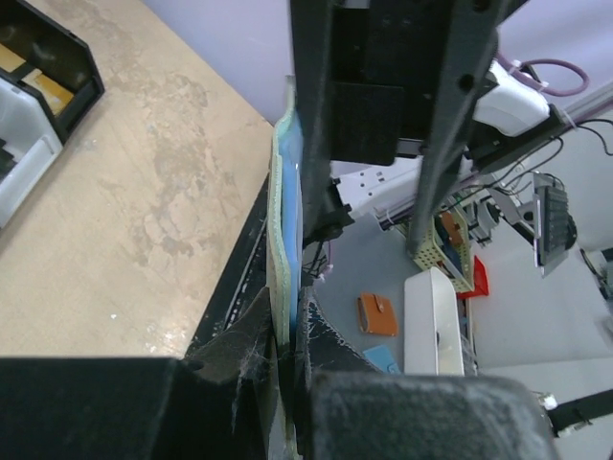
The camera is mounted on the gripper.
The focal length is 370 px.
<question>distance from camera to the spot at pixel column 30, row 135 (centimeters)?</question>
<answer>About 40.3 centimeters.</answer>
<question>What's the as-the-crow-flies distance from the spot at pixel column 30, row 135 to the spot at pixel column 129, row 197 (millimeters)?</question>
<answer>About 128 millimeters.</answer>
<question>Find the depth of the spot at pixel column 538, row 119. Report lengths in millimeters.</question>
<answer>About 447 millimeters.</answer>
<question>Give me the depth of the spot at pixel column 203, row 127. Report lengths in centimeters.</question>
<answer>About 65.6 centimeters.</answer>
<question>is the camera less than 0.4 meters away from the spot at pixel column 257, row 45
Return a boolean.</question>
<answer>False</answer>
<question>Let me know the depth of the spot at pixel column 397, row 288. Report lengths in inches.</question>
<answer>About 34.8 inches.</answer>
